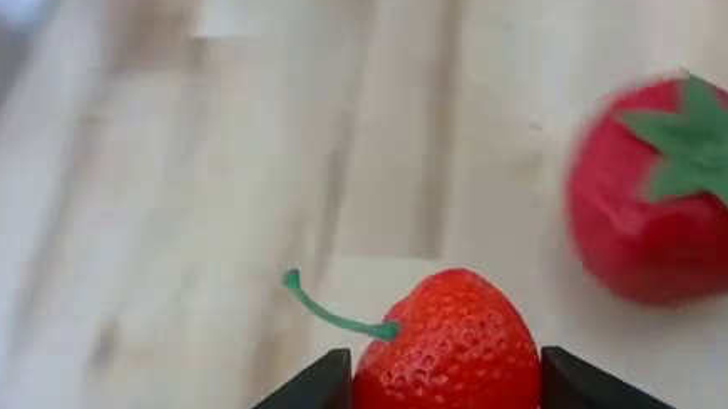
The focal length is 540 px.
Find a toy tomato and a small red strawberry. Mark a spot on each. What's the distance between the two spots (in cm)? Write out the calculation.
Toy tomato: pixel (690, 168), depth ≈ 13.9 cm
Small red strawberry: pixel (446, 388), depth ≈ 9.2 cm
Gap in the image plane ≈ 8.2 cm
Depth gap = 13.9 − 9.2 = 4.7 cm
Distance = √(gap in the image plane² + depth gap²) = √(8.2² + 4.7²) = 9.5 cm
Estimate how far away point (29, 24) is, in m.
0.284
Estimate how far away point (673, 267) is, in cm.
14.4
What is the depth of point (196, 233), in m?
0.223
